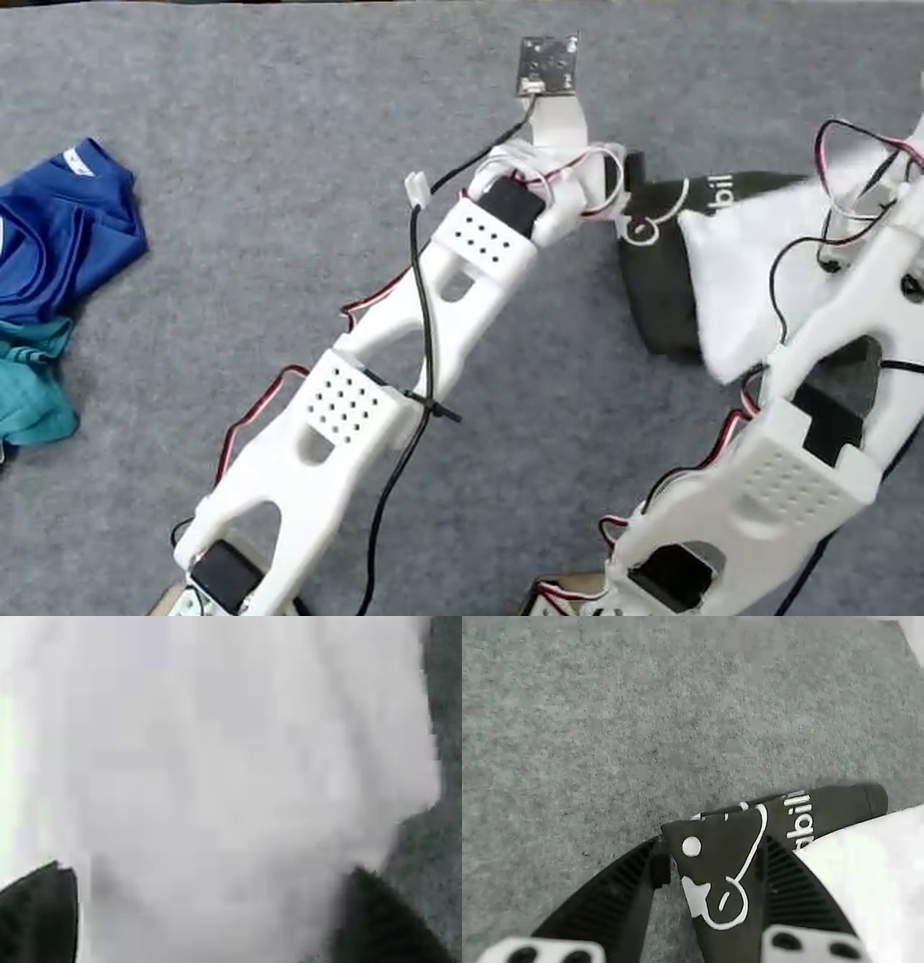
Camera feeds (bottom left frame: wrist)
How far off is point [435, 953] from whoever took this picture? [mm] 111 mm.
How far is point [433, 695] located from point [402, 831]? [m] 0.042 m.
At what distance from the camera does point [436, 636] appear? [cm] 22.9 cm.
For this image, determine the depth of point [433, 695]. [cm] 23.4 cm.
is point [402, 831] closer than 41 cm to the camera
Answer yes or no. Yes.
